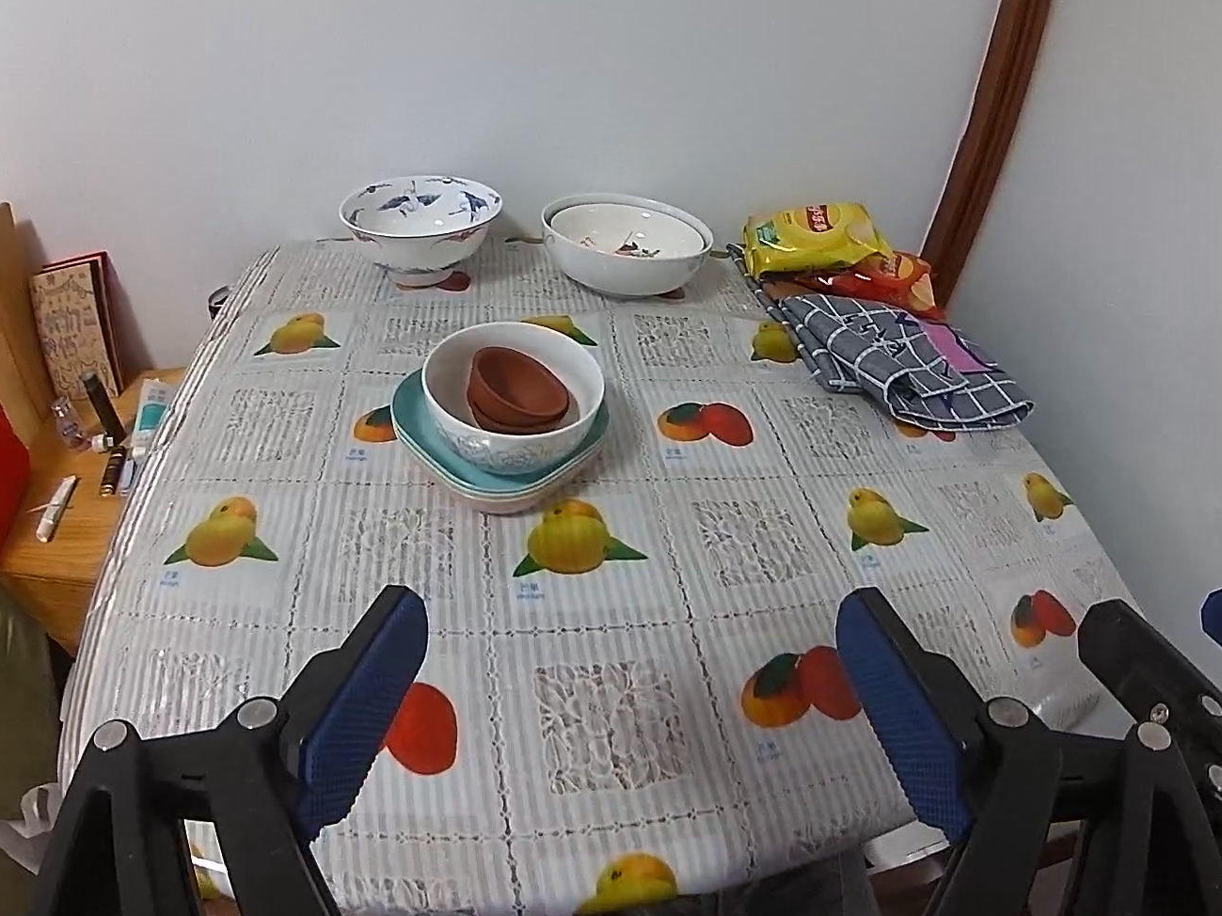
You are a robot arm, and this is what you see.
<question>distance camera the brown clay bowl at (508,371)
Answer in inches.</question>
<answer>15.9 inches</answer>
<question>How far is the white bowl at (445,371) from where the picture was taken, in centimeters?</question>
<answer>37.2 centimeters</answer>
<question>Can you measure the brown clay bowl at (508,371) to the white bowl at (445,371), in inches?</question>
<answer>1.9 inches</answer>
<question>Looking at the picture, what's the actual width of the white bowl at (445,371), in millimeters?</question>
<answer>118 millimeters</answer>
